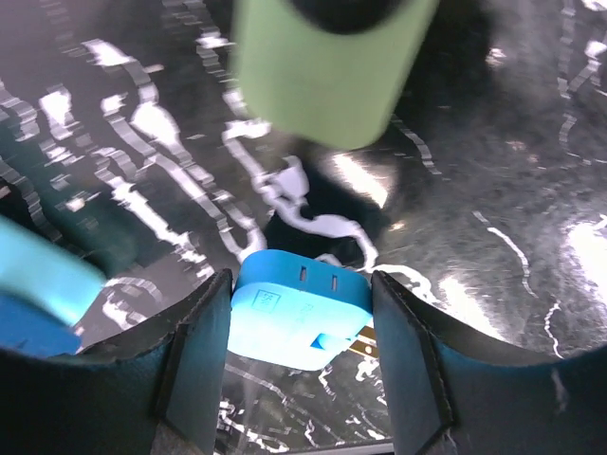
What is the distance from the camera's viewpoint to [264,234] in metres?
0.18

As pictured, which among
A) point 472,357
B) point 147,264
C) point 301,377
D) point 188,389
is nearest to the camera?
point 472,357

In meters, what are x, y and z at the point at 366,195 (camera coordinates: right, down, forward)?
(0.025, -0.015, 0.154)

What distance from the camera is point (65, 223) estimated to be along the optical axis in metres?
0.21

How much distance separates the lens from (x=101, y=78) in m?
0.15

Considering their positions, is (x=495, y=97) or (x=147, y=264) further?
(x=147, y=264)

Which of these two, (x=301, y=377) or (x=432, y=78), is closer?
(x=432, y=78)

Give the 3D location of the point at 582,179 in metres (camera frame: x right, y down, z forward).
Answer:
(0.097, -0.018, 0.129)

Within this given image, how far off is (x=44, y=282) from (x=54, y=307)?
0.01 m

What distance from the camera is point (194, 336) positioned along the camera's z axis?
9.4 centimetres

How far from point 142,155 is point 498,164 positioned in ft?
0.49

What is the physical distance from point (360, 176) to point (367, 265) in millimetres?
47

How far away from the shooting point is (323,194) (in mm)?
158

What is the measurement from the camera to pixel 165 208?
7.30 inches

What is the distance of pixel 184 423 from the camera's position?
0.09m

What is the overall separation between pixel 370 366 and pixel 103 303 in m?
0.18

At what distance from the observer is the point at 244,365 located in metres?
0.26
